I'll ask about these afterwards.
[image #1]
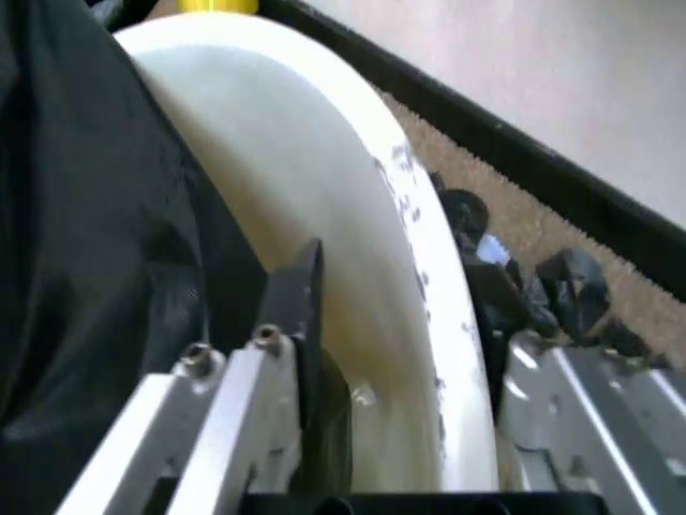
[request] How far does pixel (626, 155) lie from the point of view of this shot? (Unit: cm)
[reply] 27.9 cm.
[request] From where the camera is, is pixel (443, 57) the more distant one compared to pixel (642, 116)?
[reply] Yes.
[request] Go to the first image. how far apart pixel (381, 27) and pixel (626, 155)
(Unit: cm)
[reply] 26.6 cm.
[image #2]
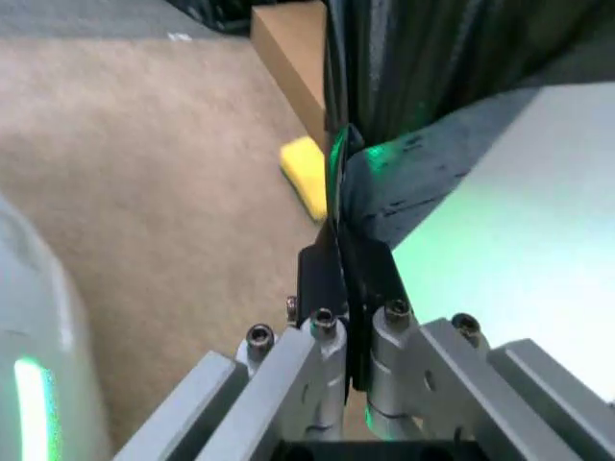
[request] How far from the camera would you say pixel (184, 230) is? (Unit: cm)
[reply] 42.4 cm.
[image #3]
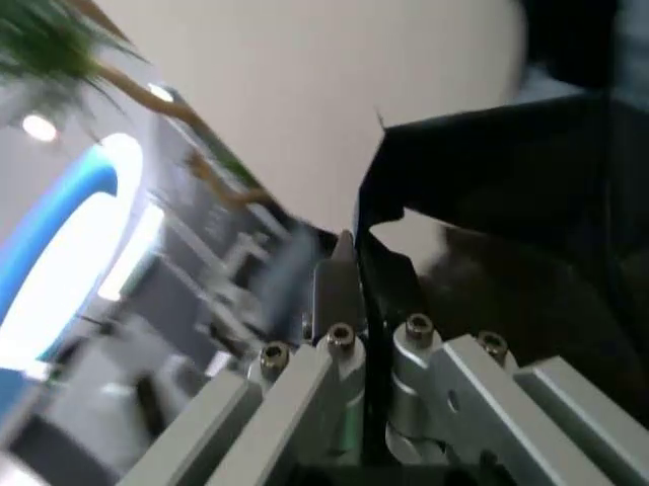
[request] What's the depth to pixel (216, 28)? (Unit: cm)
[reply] 59.3 cm.
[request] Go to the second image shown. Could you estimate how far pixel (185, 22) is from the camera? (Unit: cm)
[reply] 63.1 cm.
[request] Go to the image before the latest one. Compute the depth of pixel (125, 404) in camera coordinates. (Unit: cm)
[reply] 32.7 cm.
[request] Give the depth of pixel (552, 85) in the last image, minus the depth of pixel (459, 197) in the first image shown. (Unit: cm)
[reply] -10.0 cm.
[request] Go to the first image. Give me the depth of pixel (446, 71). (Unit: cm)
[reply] 37.4 cm.
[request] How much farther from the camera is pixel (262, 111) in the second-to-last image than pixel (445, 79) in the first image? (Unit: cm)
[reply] 19.5 cm.
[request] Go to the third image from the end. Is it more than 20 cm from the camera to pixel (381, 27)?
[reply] Yes.
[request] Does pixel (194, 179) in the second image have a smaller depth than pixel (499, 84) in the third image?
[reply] No.
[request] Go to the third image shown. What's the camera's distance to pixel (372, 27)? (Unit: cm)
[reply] 45.1 cm.
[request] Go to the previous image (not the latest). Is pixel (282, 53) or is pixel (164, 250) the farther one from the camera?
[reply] Pixel (282, 53).
